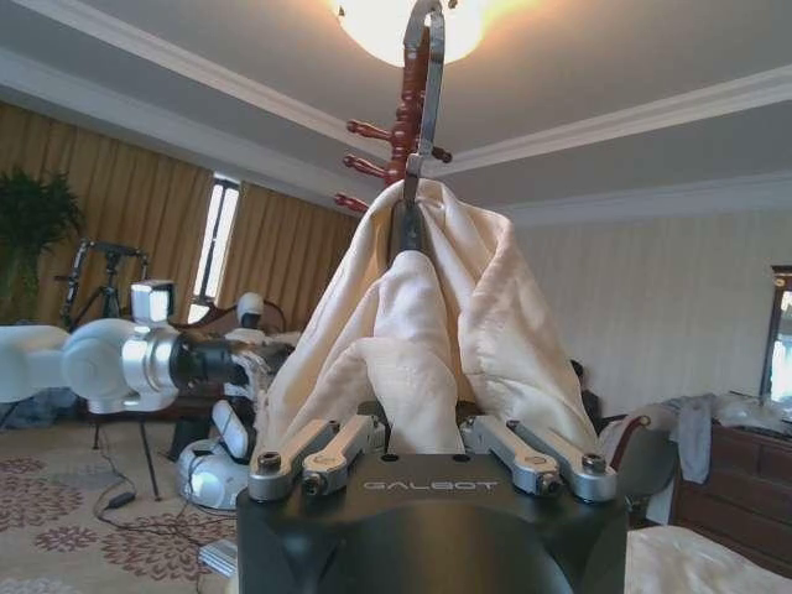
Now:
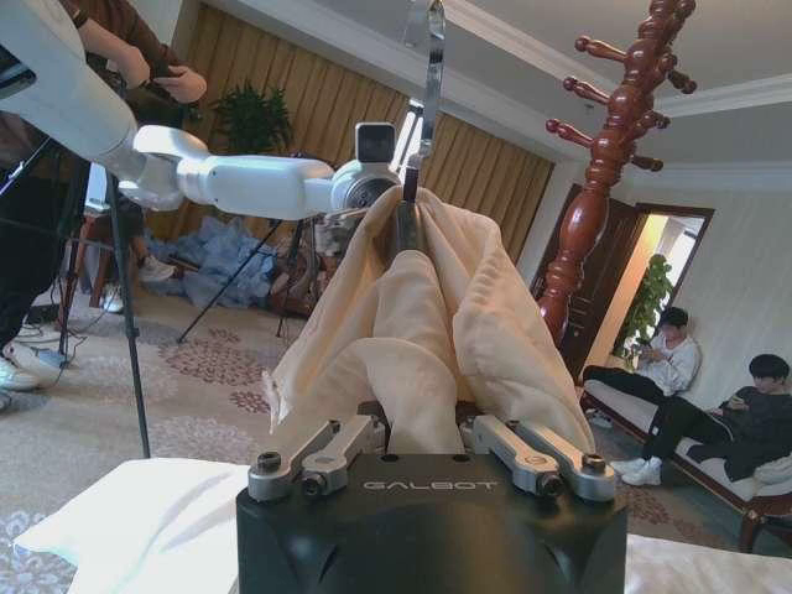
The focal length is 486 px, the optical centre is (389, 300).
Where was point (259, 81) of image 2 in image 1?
[33, 166]
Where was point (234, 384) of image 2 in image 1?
[40, 522]
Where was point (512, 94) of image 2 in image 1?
[314, 162]
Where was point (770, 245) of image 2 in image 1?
[547, 269]
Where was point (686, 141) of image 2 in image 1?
[468, 191]
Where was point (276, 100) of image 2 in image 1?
[58, 185]
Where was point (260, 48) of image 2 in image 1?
[29, 131]
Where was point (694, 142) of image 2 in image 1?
[475, 192]
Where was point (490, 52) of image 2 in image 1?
[285, 126]
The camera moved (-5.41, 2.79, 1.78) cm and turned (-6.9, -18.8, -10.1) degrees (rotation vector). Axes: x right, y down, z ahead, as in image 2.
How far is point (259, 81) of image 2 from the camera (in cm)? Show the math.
Match in image 1: (33, 166)
Lens distortion: small
Corrected for the turn = (33, 166) rotated by (6.9, 18.8, 10.1) degrees = (255, 85)
Disparity in x = 255 - 259 = -4 px, too small to triangulate
Estimated depth ≈ 424.9 cm
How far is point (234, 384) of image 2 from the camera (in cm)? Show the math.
Match in image 1: (40, 522)
Lens distortion: small
Corrected for the turn = (40, 522) rotated by (6.9, 18.8, 10.1) degrees = (228, 387)
Disparity in x = 228 - 234 = -6 px, too small to triangulate
Estimated depth ≈ 242.6 cm
